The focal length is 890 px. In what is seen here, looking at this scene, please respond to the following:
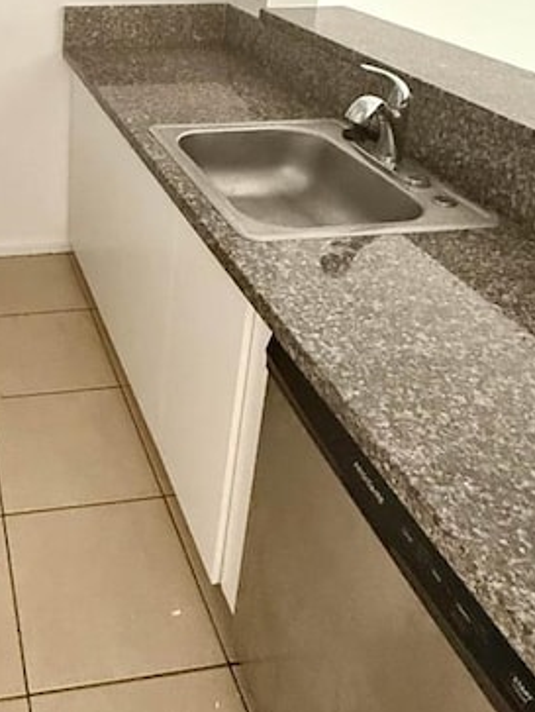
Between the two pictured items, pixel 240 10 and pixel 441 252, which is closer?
pixel 441 252

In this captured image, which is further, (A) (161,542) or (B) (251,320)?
(A) (161,542)

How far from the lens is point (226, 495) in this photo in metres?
1.65

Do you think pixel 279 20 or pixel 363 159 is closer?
pixel 363 159

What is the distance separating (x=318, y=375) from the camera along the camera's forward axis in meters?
1.18

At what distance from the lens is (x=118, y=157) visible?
2342 millimetres

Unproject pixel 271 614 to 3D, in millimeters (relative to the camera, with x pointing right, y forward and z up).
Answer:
(4, 1512, -436)

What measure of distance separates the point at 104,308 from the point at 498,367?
1700mm

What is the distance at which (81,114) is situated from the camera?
9.30ft

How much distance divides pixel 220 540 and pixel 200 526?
0.38 ft

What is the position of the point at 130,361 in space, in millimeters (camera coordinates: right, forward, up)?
(-374, 2384, -14)

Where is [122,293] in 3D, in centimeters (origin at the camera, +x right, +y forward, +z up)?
(-40, 242, 17)

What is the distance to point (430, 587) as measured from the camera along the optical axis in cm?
100

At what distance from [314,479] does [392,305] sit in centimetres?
29

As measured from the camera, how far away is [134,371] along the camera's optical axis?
2.35 metres

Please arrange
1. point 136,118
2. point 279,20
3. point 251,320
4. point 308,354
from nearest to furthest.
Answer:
1. point 308,354
2. point 251,320
3. point 136,118
4. point 279,20

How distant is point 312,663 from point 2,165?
228cm

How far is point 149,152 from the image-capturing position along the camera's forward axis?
75.1 inches

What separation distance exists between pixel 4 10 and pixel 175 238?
143 centimetres

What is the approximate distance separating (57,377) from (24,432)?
275 mm

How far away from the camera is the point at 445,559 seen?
927 mm

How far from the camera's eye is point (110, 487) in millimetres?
2205

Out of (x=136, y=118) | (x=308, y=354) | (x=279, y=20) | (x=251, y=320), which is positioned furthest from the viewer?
(x=279, y=20)
